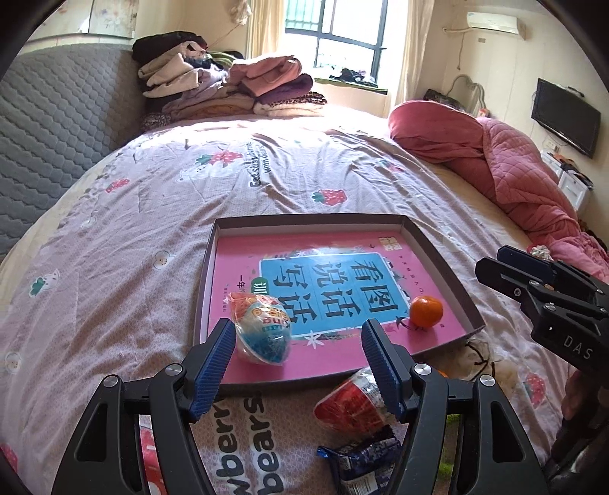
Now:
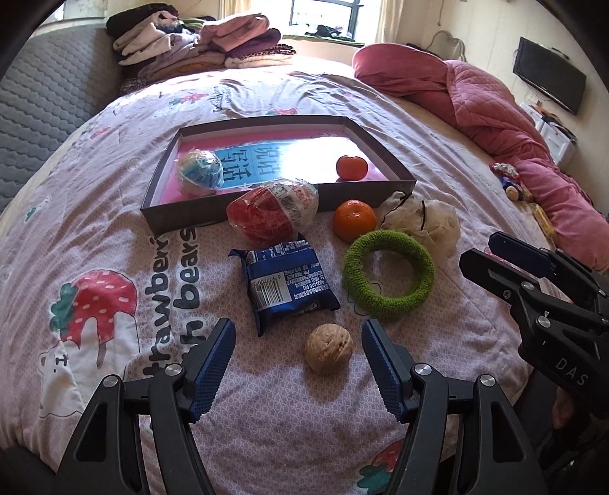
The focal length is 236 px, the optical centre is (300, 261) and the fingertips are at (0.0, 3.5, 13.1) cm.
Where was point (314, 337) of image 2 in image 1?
out of view
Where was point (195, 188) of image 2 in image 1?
[262, 363]
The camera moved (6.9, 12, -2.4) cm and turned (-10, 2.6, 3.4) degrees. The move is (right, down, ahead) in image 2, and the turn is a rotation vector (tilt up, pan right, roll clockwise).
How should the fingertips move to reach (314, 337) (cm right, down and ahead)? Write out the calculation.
In image 1: out of view, so can't triangulate
Estimated depth ≈ 15.0 cm
Right of the camera ≈ 0.9 cm
Down from the camera ≈ 5.1 cm
Offset = (right, down, depth) − fingertips = (0.9, 5.1, 15.0) − (0.0, 3.5, 13.1) = (0.9, 1.6, 1.9) cm
Would the fingertips close on that exact spot? no
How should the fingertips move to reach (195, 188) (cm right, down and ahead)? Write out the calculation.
In image 1: (262, 363)
Lens distortion: too large to triangulate
Estimated depth ≈ 20.1 cm
Right of the camera ≈ -10.1 cm
Down from the camera ≈ -7.0 cm
Offset = (right, down, depth) − fingertips = (-10.1, -7.0, 20.1) − (0.0, 3.5, 13.1) = (-10.1, -10.5, 7.0) cm
Would the fingertips close on that exact spot? no
